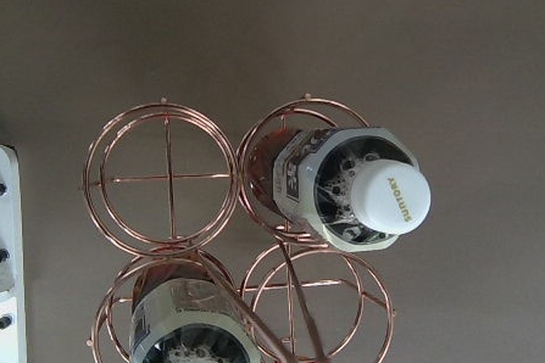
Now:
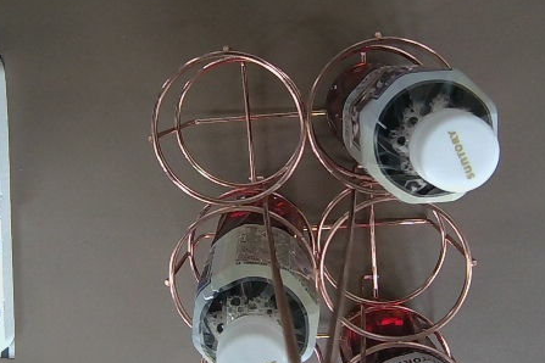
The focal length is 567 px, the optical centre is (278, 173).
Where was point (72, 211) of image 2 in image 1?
[82, 287]
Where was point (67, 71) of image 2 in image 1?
[76, 162]
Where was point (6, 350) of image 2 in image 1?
out of view
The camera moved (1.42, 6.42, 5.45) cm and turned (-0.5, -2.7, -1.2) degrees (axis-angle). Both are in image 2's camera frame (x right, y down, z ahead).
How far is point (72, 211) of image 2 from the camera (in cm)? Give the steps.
In image 1: (82, 287)
Lens distortion: small
With the camera's turn undone = (82, 287) rotated by (0.5, 2.7, 1.2) degrees = (110, 276)
Disparity in y = 276 − 211 = 65 px
Pixels from centre = 276 − 173 = 103 px
Depth = (focal length × move down − pixels from centre × move ahead) / disparity = (567 × 6.42 − 103 × 5.45) / 65 = (3640.14 − 561.35) / 65 = 3078.79 / 65 = 47.4 cm
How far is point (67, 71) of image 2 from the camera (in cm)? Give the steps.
In image 1: (76, 162)
Lens distortion: small
With the camera's turn undone = (76, 162) rotated by (0.5, 2.7, 1.2) degrees = (106, 153)
Disparity in y = 153 − 71 = 82 px
Pixels from centre = 153 − 173 = -20 px
Depth = (focal length × move down − pixels from centre × move ahead) / disparity = (567 × 6.42 − (-20) × 5.45) / 82 = (3640.14 − (-109)) / 82 = 3749.14 / 82 = 45.7 cm
